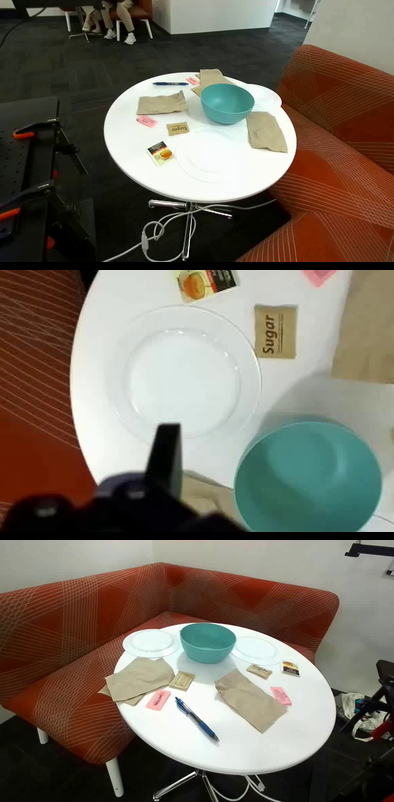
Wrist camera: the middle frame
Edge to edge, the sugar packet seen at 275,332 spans 1.8 in.
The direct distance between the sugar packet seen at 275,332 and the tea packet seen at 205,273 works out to 4.1 in.
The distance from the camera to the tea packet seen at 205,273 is 21.8 in.
